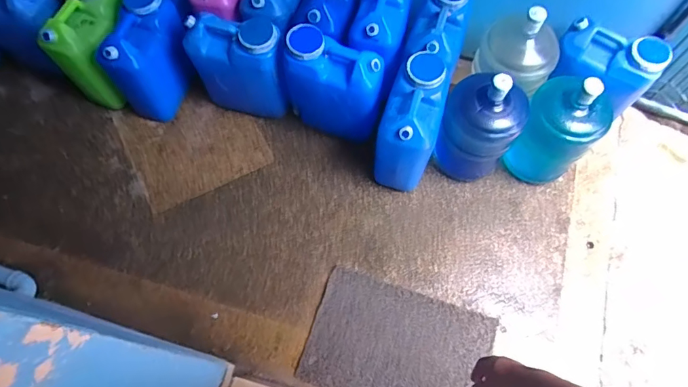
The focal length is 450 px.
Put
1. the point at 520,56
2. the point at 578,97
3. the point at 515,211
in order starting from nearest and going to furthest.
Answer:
the point at 578,97, the point at 520,56, the point at 515,211

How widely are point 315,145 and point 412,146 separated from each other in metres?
0.503

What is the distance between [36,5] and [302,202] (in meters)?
1.122

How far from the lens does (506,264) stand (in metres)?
1.578

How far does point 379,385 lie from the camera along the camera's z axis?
142.7 centimetres

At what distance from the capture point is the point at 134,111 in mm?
1777

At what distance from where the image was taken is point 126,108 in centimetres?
179.2

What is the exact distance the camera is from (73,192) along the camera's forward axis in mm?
1663

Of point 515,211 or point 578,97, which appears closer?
point 578,97

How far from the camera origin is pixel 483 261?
5.207ft

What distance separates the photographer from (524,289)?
5.103ft

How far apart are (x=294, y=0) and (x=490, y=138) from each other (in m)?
0.814

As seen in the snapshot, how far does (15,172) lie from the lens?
5.639 ft

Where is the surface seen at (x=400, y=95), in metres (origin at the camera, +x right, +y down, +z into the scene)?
(0.176, -0.304, 1.415)

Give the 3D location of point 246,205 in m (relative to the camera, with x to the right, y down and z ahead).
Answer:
(-0.360, 0.046, 1.682)

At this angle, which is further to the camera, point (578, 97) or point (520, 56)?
point (520, 56)

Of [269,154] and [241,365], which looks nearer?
[241,365]

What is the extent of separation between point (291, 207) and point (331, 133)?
321mm

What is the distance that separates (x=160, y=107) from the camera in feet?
5.648

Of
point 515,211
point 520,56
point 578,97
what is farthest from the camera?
point 515,211

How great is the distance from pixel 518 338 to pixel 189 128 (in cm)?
142.9

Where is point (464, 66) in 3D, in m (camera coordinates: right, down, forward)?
(0.488, -0.515, 1.849)

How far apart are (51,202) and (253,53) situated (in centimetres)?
91.6
